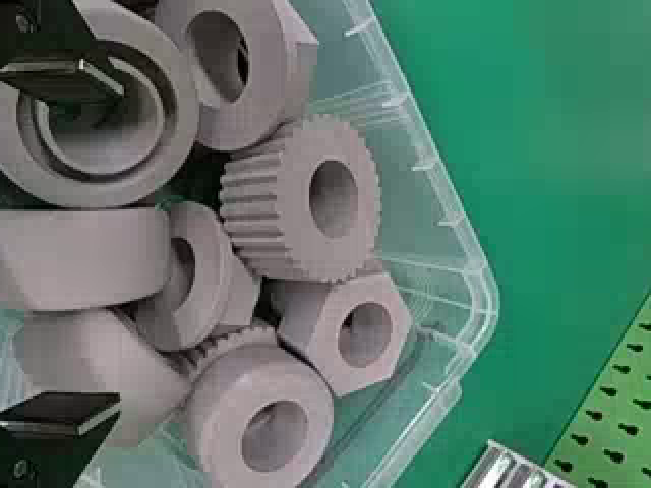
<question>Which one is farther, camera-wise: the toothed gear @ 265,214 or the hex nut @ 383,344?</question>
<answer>hex nut</answer>
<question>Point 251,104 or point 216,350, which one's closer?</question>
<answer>point 251,104</answer>
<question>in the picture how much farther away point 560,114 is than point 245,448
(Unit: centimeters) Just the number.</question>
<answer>28.1</answer>
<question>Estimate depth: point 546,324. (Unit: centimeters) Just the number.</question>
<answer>64.2</answer>
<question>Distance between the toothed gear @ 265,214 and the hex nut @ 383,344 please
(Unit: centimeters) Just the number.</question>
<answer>15.4</answer>
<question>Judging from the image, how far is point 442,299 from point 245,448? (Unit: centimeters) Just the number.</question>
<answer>20.0</answer>
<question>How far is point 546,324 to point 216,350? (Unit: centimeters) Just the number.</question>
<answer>52.2</answer>
